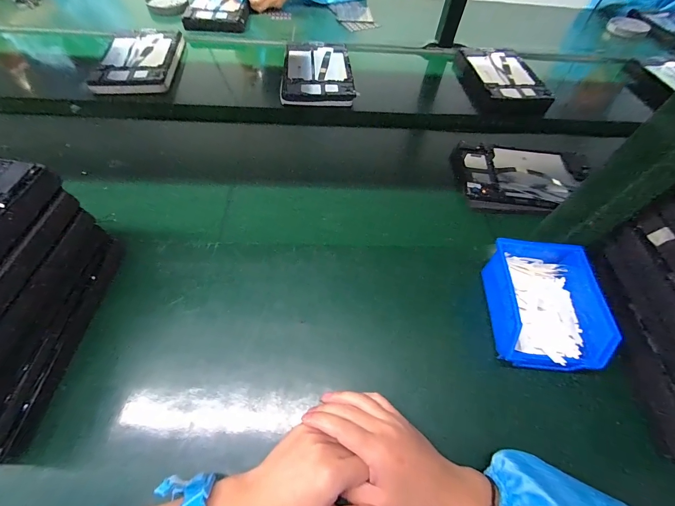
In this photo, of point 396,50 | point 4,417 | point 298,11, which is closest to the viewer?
point 4,417

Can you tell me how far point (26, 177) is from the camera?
0.919 ft

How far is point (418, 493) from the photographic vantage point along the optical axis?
247mm

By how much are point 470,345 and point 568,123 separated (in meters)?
0.589

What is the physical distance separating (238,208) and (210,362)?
250 millimetres

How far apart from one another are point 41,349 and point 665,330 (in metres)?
0.660

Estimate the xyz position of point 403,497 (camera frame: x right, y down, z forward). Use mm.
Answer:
(55, 206, 245)

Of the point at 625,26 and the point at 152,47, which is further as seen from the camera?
the point at 625,26

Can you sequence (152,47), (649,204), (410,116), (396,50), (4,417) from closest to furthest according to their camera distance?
(4,417)
(649,204)
(410,116)
(152,47)
(396,50)

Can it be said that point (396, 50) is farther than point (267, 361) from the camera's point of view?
Yes

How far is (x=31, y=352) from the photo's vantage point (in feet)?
0.975

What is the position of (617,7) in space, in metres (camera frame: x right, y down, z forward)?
(1.108, -0.973, 1.154)

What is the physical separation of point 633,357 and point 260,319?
0.445 m

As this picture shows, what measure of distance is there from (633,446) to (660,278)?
19.3 centimetres

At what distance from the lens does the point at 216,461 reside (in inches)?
11.50

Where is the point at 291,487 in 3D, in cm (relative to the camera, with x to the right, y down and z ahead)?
(-3.8, 19.7, 24.4)

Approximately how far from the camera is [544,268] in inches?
15.23

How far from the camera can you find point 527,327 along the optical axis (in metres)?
0.340

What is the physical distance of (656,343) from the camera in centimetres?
31.7

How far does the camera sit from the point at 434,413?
37.7 centimetres

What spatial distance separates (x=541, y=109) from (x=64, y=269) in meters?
0.939

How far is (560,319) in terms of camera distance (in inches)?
13.40

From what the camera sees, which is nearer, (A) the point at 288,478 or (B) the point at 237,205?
(A) the point at 288,478
